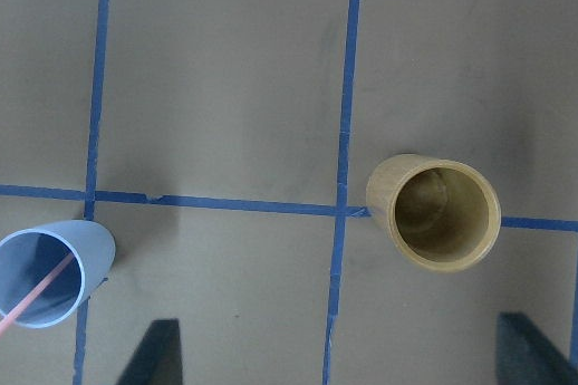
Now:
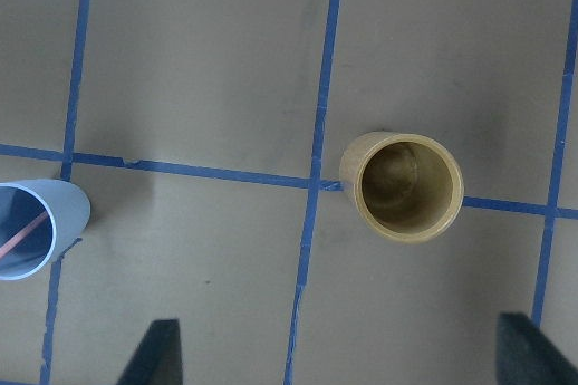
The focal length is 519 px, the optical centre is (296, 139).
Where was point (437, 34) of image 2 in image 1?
[459, 52]
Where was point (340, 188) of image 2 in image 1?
[368, 213]
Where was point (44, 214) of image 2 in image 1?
[70, 256]
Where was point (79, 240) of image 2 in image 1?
[106, 280]
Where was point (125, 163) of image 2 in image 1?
[149, 199]
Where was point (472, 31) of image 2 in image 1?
[494, 48]
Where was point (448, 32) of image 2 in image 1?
[469, 51]
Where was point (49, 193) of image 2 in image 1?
[74, 235]
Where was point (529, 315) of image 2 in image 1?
[569, 335]
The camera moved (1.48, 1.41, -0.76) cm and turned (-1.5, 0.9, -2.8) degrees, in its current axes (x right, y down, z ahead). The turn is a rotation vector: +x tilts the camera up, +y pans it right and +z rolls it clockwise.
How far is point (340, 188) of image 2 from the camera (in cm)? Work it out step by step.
Same point in image 1: (368, 213)
Lens distortion: small
Without the rotation = (368, 213) rotated by (1.5, -0.9, 2.8) degrees = (356, 202)
Parallax in x = 356 - 340 = 16 px
Pixels from centre = 356 - 296 = 60 px
Depth = (focal length × move right - pixels from centre × move ahead) / parallax = (519 × 1.48 - 60 × (-0.76)) / 16 = (768.12 - (-45.6)) / 16 = 813.72 / 16 = 50.9 cm
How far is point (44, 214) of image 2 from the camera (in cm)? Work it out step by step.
Same point in image 1: (70, 256)
Lens distortion: small
Without the rotation = (70, 256) rotated by (1.5, -0.9, 2.8) degrees = (56, 231)
Parallax in y = 231 - 214 = 17 px
Pixels from centre = 231 - 139 = 92 px
Depth = (focal length × move down - pixels from centre × move ahead) / parallax = (519 × 1.41 - 92 × (-0.76)) / 17 = (731.79 - (-69.92)) / 17 = 801.71 / 17 = 47.2 cm
